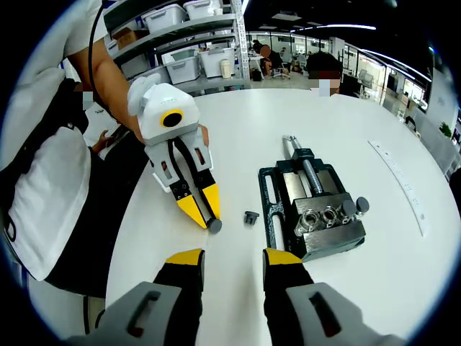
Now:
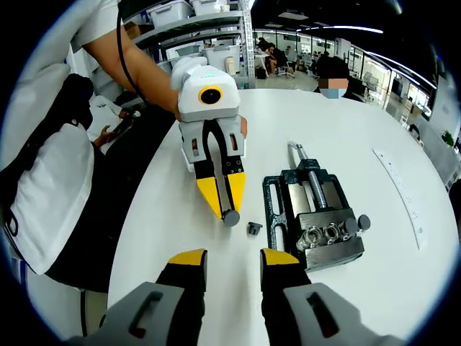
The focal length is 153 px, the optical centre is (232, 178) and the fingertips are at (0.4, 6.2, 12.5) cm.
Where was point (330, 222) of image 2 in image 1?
[327, 205]
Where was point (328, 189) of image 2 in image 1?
[323, 176]
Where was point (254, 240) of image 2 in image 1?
[251, 229]
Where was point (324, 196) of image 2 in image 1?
[320, 182]
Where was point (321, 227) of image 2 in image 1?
[319, 211]
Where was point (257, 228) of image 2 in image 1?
[254, 217]
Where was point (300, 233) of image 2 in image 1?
[297, 218]
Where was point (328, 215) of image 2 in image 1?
[325, 199]
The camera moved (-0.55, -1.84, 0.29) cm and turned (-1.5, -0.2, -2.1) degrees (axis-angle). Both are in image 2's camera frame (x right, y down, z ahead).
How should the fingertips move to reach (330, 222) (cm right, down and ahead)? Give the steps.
In image 1: (327, 205)
Lens distortion: too large to triangulate
Depth by eye: about 14.2 cm
Right of the camera: about 11.1 cm
Down from the camera: about 5.0 cm
Offset = (right, down, depth) - fingertips = (11.1, 5.0, 14.2) - (0.4, 6.2, 12.5) = (10.7, -1.2, 1.7) cm
If I closed now, would that point be between the fingertips? no
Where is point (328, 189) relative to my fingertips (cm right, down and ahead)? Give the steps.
In image 1: (323, 176)
Lens distortion: noticeable, but triangulation still works here
Corrected for the turn = (323, 176) rotated by (1.5, 0.2, 2.1) degrees = (324, 175)
Parallax in y = 175 - 189 = -14 px
Pixels from centre = 175 - 178 = -3 px
Depth = (focal length * move down - pixels from centre * move ahead) / parallax = (153 * (-1.84) - (-3) * 0.29) / (-14) = (-281.52 - (-0.87)) / (-14) = -280.65 / (-14) = 20.0 cm
Right of the camera: about 14.5 cm
Down from the camera: about 1.7 cm
Offset = (right, down, depth) - fingertips = (14.5, 1.7, 20.0) - (0.4, 6.2, 12.5) = (14.1, -4.5, 7.5) cm
If I closed now, would that point be between the fingertips? no
